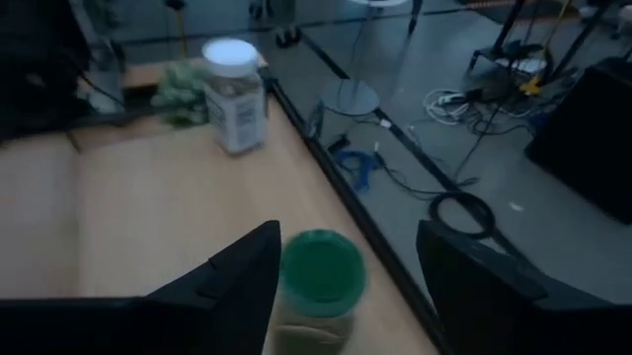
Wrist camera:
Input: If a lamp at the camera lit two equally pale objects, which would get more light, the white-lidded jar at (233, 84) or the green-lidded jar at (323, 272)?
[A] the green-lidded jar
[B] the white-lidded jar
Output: A
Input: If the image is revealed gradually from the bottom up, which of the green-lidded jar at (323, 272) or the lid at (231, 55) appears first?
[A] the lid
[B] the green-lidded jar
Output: B
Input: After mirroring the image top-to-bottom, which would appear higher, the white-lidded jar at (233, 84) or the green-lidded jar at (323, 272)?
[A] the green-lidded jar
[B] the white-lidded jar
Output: A
